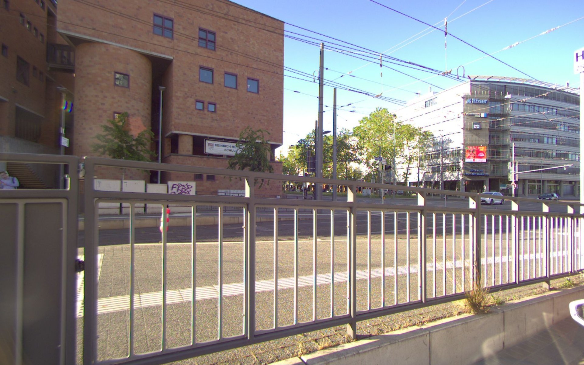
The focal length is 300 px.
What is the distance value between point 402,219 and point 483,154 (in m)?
63.4

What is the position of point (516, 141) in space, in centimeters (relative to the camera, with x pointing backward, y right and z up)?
(-6625, 4911, 923)

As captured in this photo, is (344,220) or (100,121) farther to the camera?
(100,121)

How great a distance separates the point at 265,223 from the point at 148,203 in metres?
5.22

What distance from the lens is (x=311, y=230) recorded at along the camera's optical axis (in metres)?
9.66

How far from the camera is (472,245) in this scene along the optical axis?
6.23 meters

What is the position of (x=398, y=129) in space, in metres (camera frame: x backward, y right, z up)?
(-63.32, 22.06, 11.26)

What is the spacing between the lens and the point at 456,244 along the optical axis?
20.5ft

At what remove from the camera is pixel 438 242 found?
20.9 feet

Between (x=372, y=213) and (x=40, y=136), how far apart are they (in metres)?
37.4

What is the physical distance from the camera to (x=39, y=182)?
28.3 metres

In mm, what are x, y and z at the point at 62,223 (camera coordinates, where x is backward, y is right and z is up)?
(-9018, -6969, -1109)

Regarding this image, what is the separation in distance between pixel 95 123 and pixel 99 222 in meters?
19.5

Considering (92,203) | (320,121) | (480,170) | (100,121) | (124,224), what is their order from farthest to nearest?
(480,170) > (100,121) > (320,121) > (92,203) > (124,224)

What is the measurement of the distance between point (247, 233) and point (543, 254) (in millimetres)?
6748

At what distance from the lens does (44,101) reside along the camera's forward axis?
33515 mm

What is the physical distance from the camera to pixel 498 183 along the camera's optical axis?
2681 inches

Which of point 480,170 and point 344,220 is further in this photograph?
point 480,170

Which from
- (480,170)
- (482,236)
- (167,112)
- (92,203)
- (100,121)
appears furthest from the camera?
(480,170)

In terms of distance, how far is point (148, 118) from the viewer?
1137 inches

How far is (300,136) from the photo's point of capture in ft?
237

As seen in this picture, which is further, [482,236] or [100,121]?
[100,121]

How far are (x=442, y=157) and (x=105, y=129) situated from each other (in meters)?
69.9
